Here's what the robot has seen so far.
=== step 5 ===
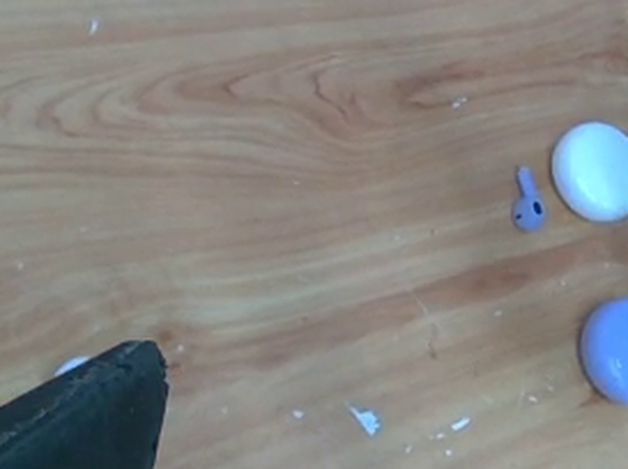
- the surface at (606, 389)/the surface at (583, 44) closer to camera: the surface at (606, 389)
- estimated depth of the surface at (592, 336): 38.9 cm
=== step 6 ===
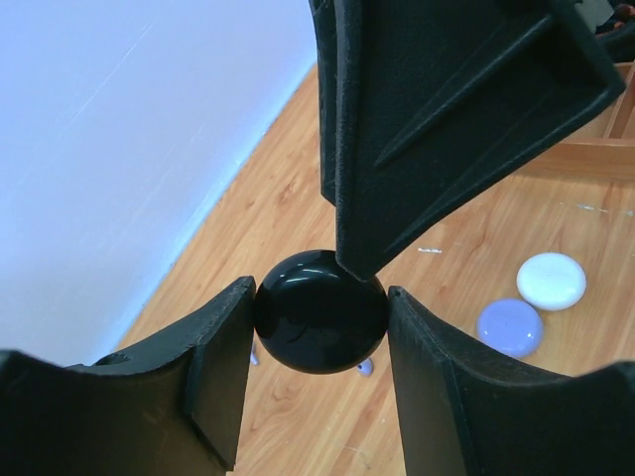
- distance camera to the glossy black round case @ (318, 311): 12.9 cm
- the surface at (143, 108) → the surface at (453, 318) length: 53.3 cm
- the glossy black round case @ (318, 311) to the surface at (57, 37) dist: 57.5 cm
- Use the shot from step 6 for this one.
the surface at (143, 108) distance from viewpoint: 58.6 cm
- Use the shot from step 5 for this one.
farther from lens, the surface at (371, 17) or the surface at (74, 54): the surface at (371, 17)
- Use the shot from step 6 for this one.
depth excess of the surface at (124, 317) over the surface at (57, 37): 16.0 cm
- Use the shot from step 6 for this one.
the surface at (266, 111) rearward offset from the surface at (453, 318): 37.9 cm
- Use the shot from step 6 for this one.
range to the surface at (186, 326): 9.5 cm
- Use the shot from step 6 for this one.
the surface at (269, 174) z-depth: 63.7 cm
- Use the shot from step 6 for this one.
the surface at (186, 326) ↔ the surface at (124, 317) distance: 64.4 cm
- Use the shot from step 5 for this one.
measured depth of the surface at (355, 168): 39.3 cm
